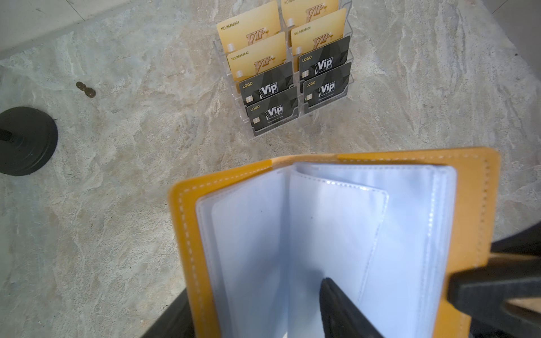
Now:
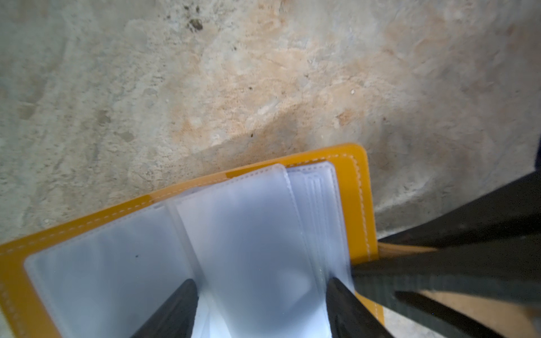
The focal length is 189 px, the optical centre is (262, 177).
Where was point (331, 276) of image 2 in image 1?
moved
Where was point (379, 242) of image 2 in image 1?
moved
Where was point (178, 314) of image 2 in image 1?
on the gripper
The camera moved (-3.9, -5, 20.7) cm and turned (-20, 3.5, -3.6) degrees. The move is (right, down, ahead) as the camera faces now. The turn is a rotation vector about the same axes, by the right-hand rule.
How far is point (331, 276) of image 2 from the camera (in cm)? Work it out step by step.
Match in image 1: it moved, so can't triangulate
Estimated depth: about 9.1 cm
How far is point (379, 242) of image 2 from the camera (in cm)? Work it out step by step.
Match in image 1: it moved, so can't triangulate
Estimated depth: about 8.9 cm
